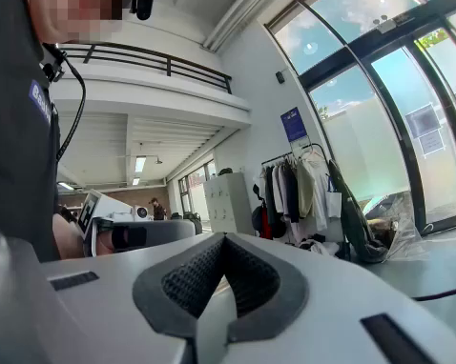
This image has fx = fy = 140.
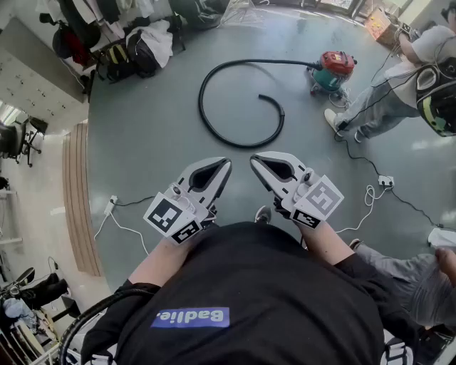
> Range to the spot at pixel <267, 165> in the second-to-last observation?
7.0 feet
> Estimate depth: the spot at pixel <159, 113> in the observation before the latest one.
5.6 feet
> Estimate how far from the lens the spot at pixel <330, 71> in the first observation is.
4.8 feet
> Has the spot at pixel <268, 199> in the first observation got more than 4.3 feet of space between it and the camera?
yes
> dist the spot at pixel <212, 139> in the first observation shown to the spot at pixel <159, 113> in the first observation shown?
5.7 feet
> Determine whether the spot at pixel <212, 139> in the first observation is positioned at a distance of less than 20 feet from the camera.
yes
